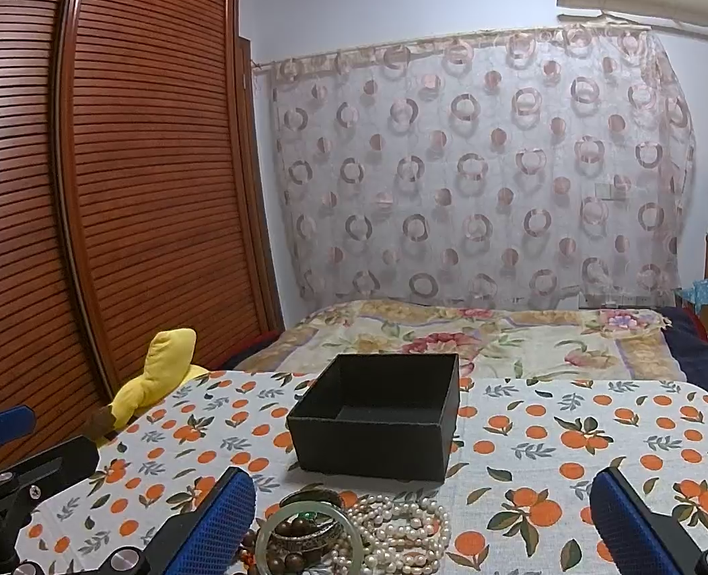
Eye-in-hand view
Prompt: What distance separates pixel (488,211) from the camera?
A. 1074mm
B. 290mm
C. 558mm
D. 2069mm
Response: D

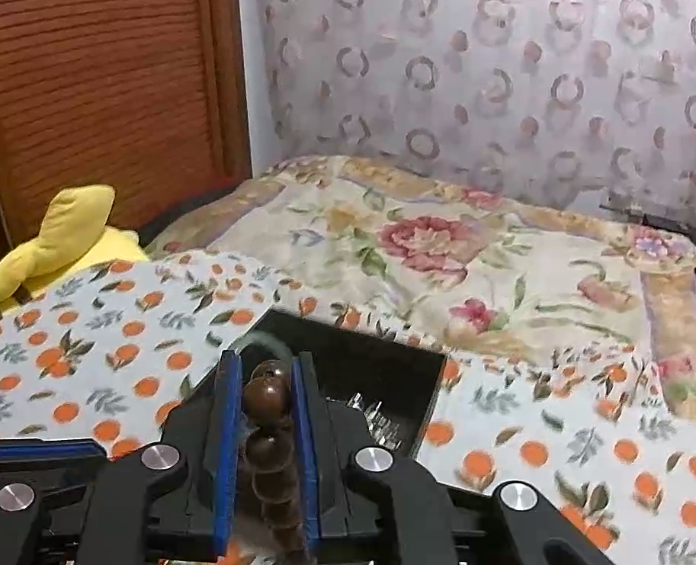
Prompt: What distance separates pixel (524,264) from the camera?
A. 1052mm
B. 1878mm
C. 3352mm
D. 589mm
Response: A

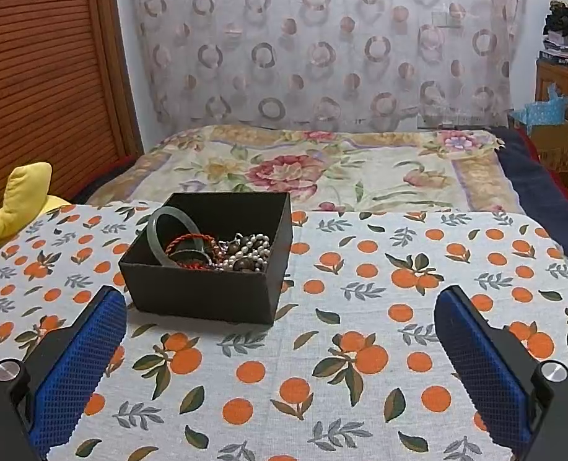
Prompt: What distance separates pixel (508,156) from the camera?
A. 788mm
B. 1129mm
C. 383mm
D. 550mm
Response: B

